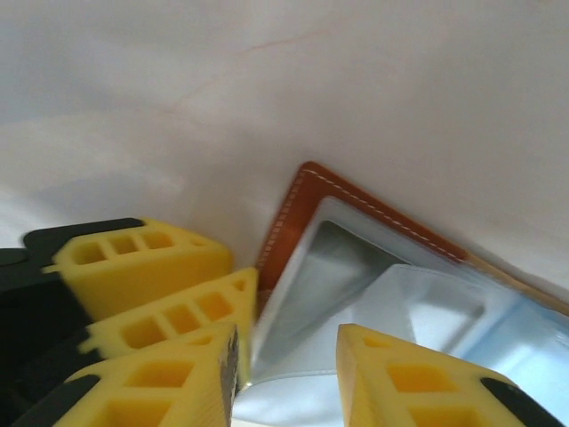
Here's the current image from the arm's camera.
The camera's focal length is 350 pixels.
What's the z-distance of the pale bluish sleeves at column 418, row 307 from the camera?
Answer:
110mm
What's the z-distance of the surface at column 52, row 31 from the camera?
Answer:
144mm
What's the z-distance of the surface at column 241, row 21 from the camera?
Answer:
111mm
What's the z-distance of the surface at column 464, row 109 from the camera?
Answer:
94mm
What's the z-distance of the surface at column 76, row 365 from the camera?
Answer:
84mm
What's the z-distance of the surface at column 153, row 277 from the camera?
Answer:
124mm
